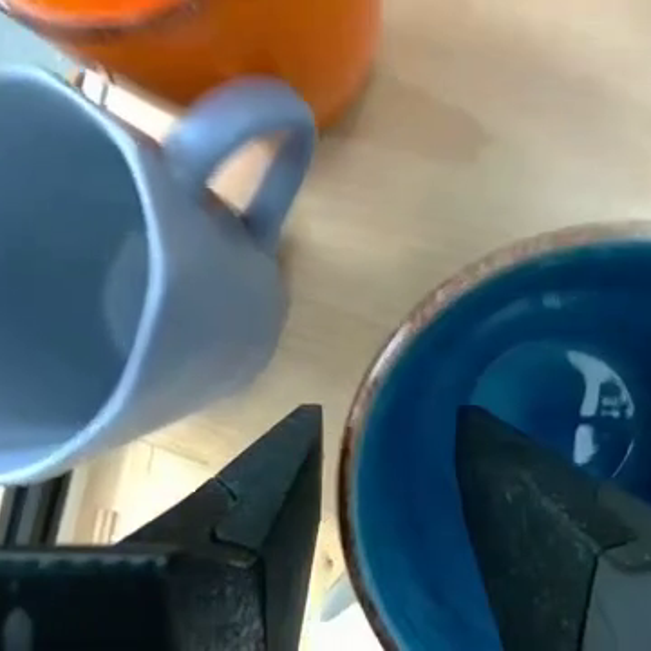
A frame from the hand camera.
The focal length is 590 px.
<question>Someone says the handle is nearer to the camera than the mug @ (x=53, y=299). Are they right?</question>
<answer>yes</answer>
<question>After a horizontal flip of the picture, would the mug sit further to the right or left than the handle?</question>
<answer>right</answer>
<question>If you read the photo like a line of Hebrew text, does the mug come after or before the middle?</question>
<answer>after</answer>
